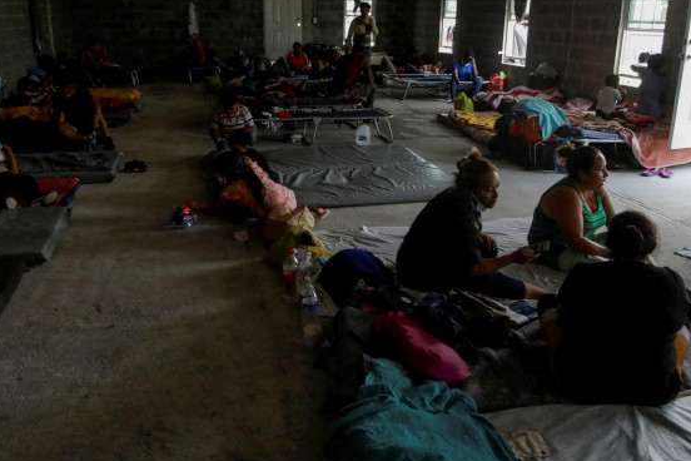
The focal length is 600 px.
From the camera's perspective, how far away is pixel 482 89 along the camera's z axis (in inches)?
428

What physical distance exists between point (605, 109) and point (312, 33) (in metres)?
9.24

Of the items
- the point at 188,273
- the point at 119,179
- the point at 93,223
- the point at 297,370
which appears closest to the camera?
the point at 297,370

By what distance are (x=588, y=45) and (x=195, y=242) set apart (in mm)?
7047

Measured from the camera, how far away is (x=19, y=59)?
412 inches

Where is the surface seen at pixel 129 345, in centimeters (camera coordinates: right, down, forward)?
(-111, 58, 315)

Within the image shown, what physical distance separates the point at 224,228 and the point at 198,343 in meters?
1.68

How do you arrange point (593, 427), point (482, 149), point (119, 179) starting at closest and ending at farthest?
point (593, 427) → point (119, 179) → point (482, 149)

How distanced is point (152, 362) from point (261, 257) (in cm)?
135

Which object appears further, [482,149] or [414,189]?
[482,149]

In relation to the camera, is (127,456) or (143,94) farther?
(143,94)

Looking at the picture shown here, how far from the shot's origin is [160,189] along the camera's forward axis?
5.71m

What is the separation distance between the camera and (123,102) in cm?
952

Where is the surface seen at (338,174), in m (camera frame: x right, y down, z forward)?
(-0.07, -0.56, 5.97)

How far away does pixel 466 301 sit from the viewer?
3160mm

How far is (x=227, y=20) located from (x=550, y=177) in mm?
10770

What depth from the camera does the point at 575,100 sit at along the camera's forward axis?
8.78 metres

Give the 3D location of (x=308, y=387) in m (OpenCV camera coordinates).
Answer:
(-0.17, 0.71, 2.82)

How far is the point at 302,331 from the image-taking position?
327 cm

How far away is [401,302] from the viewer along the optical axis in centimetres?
308

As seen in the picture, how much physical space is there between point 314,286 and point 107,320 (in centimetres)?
118

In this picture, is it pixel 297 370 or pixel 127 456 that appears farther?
pixel 297 370

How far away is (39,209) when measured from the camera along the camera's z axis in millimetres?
4632
